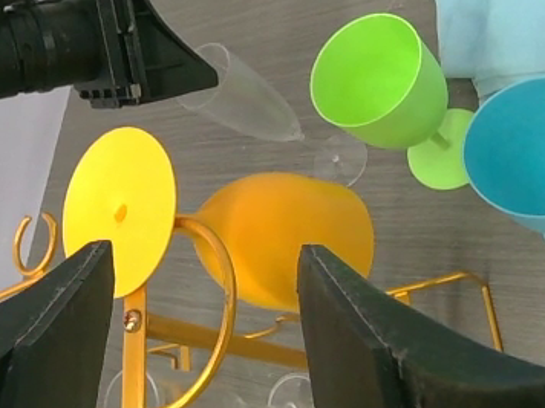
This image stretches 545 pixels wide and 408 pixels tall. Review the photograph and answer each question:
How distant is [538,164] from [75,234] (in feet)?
0.97

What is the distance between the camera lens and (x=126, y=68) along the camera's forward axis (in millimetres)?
405

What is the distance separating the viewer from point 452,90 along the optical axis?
21.97 inches

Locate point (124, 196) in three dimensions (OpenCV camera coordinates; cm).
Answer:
(-6.6, -0.3, 26.3)

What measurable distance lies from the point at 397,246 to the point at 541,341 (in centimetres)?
13.7

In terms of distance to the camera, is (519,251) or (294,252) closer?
(294,252)

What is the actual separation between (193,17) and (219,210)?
1.849 feet

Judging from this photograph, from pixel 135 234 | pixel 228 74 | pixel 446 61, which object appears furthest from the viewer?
pixel 446 61

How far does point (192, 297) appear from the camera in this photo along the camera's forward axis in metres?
0.67

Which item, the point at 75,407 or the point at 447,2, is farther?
the point at 447,2

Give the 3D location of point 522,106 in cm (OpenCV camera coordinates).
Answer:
(14.5, -5.8, 36.5)

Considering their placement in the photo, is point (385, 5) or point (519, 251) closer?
point (519, 251)

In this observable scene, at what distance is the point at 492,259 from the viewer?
0.50 metres

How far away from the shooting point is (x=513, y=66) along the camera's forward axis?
1.579 feet

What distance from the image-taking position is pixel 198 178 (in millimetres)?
716

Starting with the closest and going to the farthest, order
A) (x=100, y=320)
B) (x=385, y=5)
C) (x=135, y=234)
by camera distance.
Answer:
(x=100, y=320), (x=135, y=234), (x=385, y=5)

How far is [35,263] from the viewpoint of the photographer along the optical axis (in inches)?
34.48

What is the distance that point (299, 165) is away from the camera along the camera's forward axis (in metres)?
0.64

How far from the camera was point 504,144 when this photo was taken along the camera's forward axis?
381 mm

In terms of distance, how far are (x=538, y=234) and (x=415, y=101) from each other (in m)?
0.17

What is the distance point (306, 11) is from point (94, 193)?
18.98 inches

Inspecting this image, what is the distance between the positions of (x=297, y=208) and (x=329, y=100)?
151 mm

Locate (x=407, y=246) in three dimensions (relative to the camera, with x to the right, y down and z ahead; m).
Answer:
(0.118, 0.037, 0.545)
